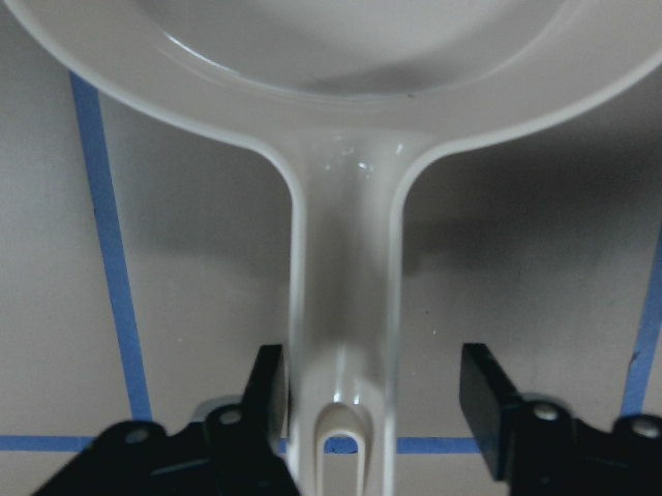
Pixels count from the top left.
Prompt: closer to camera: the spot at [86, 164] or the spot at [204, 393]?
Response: the spot at [86, 164]

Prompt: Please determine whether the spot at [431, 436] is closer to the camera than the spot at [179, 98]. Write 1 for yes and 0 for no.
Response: 0

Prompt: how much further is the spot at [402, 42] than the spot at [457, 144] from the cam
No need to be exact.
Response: 0.03 m

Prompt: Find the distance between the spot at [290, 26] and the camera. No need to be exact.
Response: 0.17 m

